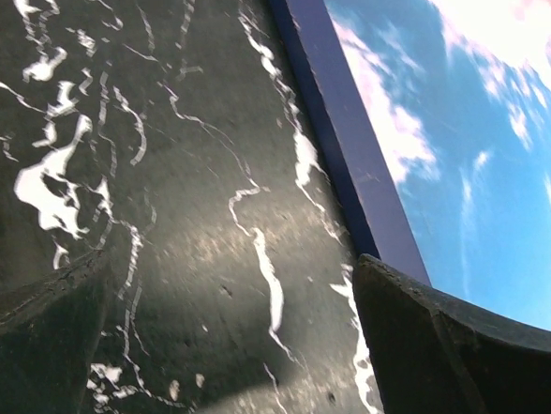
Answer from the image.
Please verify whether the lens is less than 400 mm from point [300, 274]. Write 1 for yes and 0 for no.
1
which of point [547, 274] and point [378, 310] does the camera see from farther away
The farther one is point [547, 274].
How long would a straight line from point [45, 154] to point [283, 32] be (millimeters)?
It comes to 137 mm.
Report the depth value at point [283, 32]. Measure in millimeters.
220 mm, roughly.
